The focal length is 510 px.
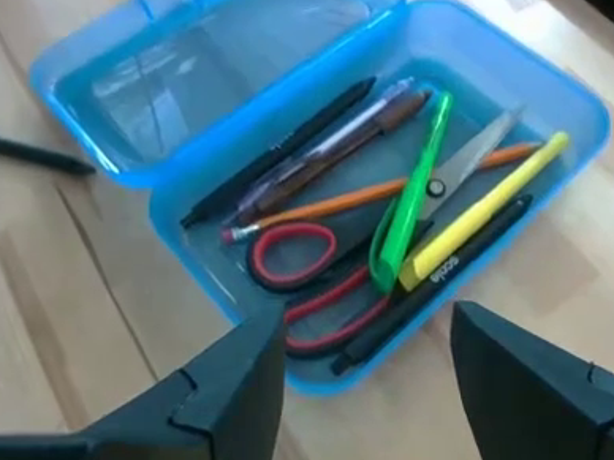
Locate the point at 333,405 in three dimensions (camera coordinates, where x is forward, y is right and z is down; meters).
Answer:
(0.240, 0.012, 0.083)

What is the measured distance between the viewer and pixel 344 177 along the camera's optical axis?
0.29 meters

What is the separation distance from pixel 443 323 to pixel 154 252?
0.16m

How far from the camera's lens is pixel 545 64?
0.28 m

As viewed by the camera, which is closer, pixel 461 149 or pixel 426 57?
pixel 461 149

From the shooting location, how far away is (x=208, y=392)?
0.07m

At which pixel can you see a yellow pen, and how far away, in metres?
(483,209), 0.258 metres

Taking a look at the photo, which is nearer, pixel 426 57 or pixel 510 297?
pixel 510 297

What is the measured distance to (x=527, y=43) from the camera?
335 mm

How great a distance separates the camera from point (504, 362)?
80mm

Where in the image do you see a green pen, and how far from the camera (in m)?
[412,198], 0.261 m

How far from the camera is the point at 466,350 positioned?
9.6cm

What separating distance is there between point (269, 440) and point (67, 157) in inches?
10.50

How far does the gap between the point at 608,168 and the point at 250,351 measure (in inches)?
11.13

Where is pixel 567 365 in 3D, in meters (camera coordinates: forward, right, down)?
(0.074, 0.039, 0.020)

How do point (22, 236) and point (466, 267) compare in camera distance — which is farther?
point (22, 236)

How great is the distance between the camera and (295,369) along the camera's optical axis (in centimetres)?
24.5

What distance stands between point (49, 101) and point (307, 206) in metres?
0.17

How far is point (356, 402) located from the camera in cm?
24.0
